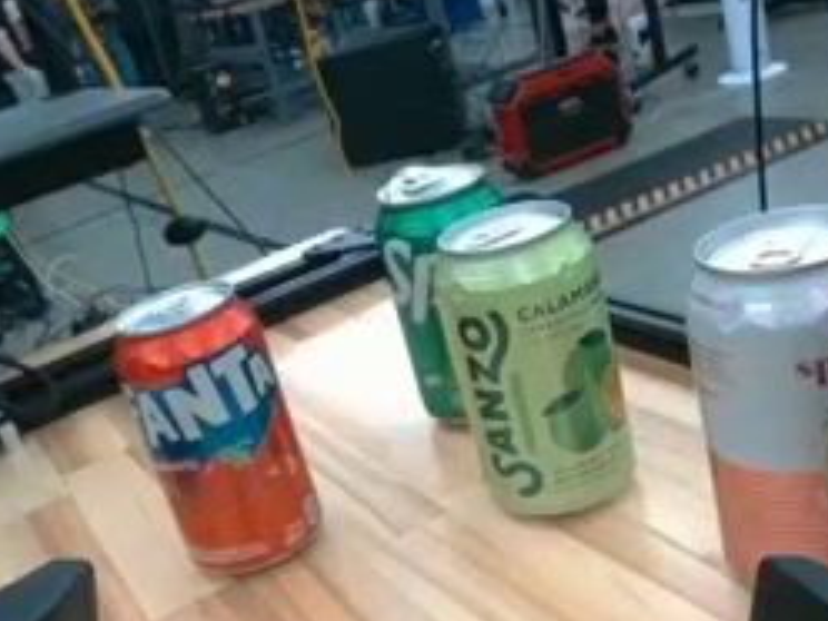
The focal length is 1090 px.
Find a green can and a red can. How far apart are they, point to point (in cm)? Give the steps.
Green can: pixel (519, 285), depth ≈ 41.1 cm
Red can: pixel (191, 352), depth ≈ 44.3 cm
Offset across the image ≈ 13.0 cm
Depth offset = 44.3 − 41.1 = 3.2 cm
Distance = √(offset across the image² + depth offset²) = √(13.0² + 3.2²) = 13.4 cm
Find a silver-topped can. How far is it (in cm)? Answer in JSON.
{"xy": [792, 268], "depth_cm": 31.6}
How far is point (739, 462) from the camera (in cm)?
35.3
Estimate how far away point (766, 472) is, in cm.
34.5
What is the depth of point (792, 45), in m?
4.598
